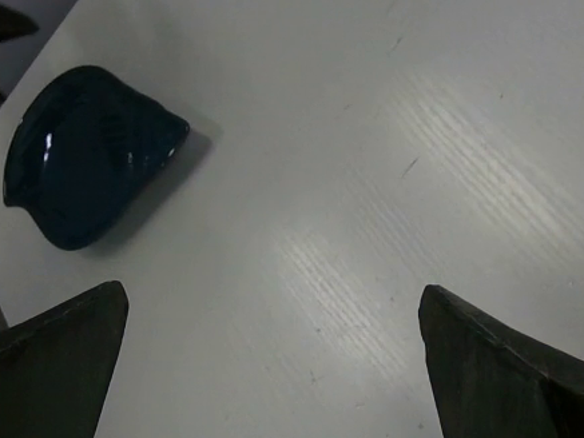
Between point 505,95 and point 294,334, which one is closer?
point 505,95

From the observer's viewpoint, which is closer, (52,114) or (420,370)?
(420,370)

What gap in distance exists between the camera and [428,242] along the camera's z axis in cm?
32.3

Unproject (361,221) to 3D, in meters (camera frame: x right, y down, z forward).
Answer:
(0.046, 0.001, 0.346)

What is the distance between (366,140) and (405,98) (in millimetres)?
37

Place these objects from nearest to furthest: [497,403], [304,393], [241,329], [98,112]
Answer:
1. [497,403]
2. [304,393]
3. [241,329]
4. [98,112]

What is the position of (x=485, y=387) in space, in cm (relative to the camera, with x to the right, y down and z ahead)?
(3.6, 3.1, 9.7)

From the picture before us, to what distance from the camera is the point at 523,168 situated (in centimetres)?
30.2

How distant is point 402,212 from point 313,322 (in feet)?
0.310

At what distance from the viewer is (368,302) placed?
33.6 cm

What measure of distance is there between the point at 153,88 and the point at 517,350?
0.414m

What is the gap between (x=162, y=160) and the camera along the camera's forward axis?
0.399m

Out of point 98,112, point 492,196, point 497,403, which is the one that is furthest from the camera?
point 98,112

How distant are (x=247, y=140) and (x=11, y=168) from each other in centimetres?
23.1

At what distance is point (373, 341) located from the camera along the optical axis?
0.332m

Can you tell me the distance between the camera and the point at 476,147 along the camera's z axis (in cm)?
31.6

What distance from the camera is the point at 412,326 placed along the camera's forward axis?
321mm

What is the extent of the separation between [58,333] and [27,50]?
557 millimetres

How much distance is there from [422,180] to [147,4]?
0.302 m

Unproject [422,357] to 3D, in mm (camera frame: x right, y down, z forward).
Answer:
(79, 84, 316)

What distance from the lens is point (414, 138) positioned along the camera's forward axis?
13.22 inches

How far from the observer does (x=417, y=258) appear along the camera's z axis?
0.325 meters

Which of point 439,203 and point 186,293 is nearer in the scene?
point 439,203
